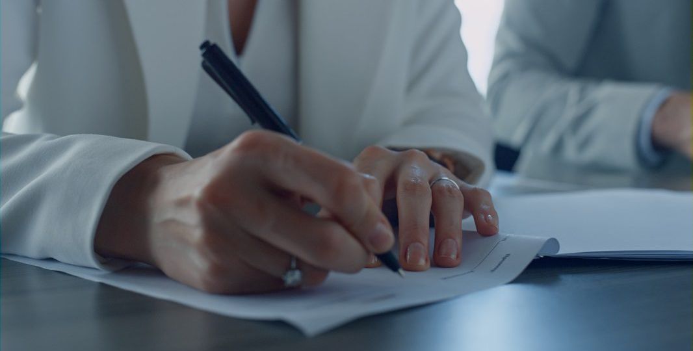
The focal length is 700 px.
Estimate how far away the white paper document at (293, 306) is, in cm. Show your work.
Opposite edges: (41, 267), (555, 239)
Real size ≈ 27.6 cm
Size in the image = √((555 - 41)² + (267 - 239)²) = 515 px
Distance from the camera = focal length × real size / size in the image = 700 × 27.6 / 515 = 37.5 cm
